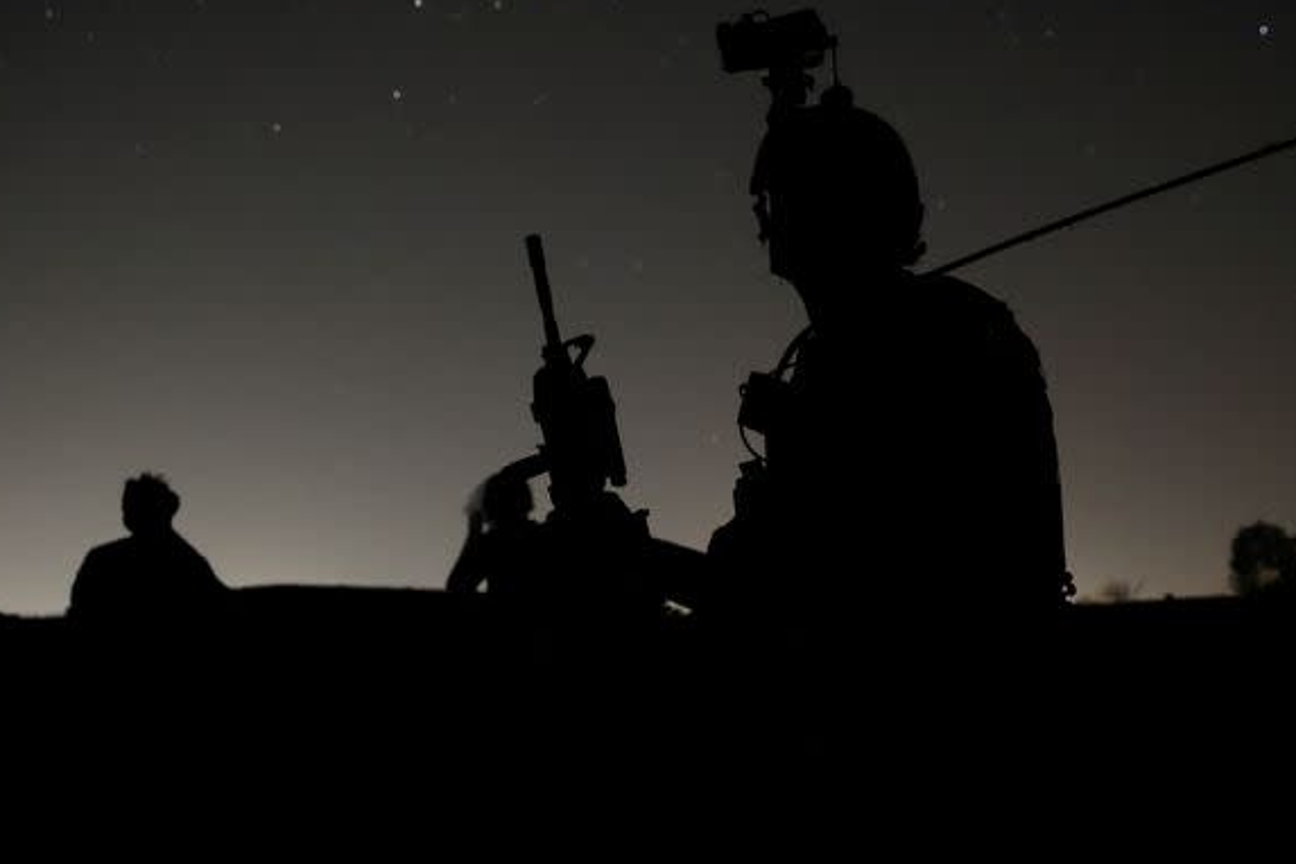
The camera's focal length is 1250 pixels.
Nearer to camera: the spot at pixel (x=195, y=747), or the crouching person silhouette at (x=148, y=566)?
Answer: The spot at pixel (x=195, y=747)
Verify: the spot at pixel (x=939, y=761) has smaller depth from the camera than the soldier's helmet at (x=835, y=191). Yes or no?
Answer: Yes
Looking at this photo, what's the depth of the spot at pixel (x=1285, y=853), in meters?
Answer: Roughly 1.157 m
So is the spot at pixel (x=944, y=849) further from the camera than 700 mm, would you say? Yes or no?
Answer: Yes
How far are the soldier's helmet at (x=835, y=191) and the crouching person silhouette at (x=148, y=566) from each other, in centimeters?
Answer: Roughly 340.9 cm
